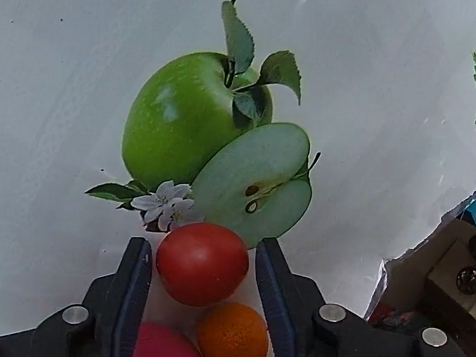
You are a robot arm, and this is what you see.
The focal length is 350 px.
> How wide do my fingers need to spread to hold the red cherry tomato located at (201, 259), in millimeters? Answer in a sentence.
The true width of the red cherry tomato located at (201, 259) is 30 millimeters.
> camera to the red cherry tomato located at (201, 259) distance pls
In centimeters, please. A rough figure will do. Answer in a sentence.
The red cherry tomato located at (201, 259) appears at a camera distance of 11 centimeters.
